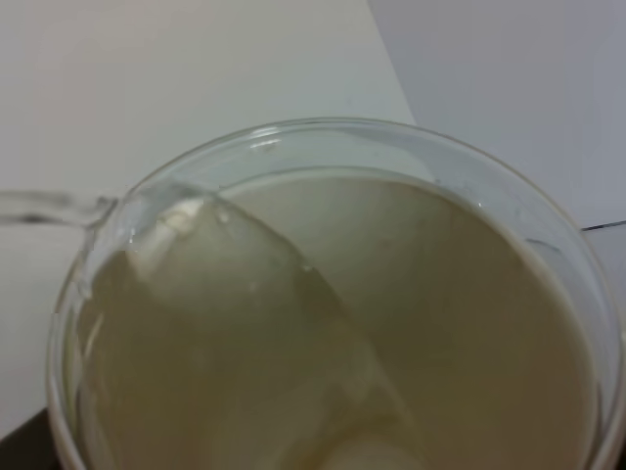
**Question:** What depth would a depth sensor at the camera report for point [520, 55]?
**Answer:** 582 mm

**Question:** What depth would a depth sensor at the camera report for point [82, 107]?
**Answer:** 349 mm

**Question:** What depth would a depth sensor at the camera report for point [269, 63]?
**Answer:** 497 mm

